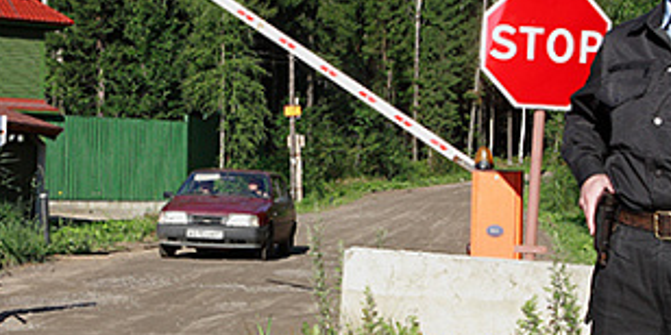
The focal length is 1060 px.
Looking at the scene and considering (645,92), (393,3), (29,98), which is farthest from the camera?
(393,3)

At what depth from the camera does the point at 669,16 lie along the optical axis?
355cm

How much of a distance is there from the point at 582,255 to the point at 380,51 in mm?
47680

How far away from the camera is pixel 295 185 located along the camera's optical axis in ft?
119

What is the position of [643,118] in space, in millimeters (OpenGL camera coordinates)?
(968, 154, -3423)

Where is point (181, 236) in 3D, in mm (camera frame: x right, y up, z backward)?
(-2416, -1079, -16560)

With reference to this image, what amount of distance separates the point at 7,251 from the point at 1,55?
51.9 feet

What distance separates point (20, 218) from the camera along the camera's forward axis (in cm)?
1615

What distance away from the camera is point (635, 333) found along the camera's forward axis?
3.37 m

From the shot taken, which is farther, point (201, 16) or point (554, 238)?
point (201, 16)

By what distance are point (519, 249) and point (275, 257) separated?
34.8 ft

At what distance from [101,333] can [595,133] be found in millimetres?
6095

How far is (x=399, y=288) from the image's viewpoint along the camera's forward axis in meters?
6.23

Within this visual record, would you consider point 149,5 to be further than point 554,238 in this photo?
Yes

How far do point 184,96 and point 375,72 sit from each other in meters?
25.6

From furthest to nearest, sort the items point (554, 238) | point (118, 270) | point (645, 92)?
point (118, 270) > point (554, 238) > point (645, 92)

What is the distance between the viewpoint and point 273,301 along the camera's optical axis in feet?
37.2

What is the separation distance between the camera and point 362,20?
2444 inches

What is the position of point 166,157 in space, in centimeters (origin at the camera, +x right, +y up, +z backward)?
(-548, 32, -3419)

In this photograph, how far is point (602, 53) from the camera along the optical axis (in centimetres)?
371

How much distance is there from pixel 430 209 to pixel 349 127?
1958 centimetres

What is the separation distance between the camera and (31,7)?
30283mm
